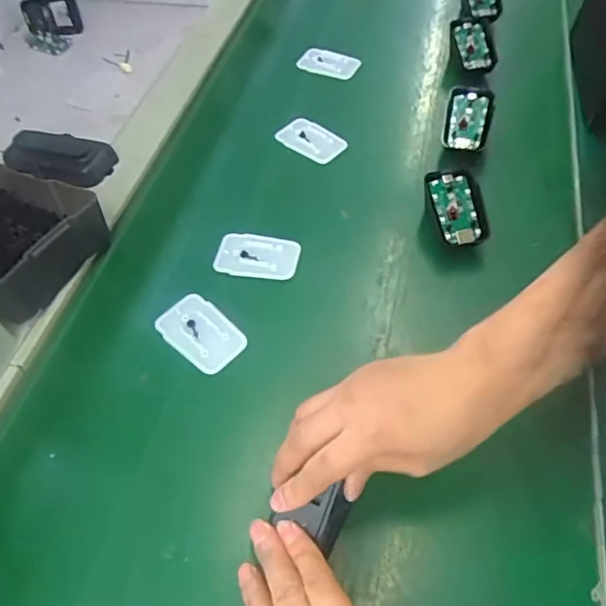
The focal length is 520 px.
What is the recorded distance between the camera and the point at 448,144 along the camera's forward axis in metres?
0.499

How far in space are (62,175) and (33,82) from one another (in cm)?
18.5

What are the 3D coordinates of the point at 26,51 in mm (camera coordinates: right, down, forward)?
(-341, -309, 645)

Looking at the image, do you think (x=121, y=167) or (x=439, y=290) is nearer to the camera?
(x=439, y=290)

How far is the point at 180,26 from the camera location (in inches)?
25.93

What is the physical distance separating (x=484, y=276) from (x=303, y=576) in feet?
0.933

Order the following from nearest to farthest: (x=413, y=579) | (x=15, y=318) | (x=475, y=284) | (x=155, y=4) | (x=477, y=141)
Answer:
1. (x=413, y=579)
2. (x=15, y=318)
3. (x=475, y=284)
4. (x=477, y=141)
5. (x=155, y=4)

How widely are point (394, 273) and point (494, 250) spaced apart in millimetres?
94

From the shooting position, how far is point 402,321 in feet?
1.356

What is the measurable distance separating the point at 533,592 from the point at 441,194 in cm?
29.5

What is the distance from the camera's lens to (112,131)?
562 mm

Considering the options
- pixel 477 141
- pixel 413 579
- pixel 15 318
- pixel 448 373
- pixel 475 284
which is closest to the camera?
pixel 448 373

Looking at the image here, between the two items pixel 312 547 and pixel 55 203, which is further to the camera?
pixel 55 203

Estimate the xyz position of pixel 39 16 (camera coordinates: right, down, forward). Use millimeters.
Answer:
(-330, -358, 655)

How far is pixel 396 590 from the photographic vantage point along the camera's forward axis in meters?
0.314

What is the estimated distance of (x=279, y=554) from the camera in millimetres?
291

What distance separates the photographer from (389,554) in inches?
12.88

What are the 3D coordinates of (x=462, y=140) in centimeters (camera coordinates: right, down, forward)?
(15.2, -15.5, 50.0)

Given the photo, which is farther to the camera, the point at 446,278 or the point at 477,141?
the point at 477,141

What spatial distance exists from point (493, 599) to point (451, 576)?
2.5cm

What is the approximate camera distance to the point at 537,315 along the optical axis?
29.1cm

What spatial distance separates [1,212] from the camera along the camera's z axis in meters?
0.461

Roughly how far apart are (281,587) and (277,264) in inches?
9.66
